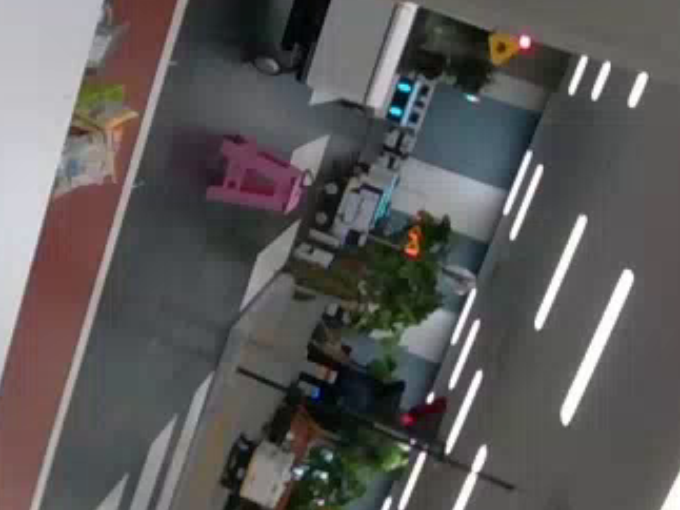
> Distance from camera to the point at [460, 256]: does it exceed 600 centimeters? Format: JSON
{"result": true}
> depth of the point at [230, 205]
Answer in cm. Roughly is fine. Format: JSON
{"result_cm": 518}
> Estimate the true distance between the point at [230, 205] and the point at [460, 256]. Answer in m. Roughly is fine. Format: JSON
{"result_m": 8.79}
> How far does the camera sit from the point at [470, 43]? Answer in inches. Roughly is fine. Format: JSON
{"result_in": 525}
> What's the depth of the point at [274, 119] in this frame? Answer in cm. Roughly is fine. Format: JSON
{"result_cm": 548}
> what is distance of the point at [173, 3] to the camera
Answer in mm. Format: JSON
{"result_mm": 2919}
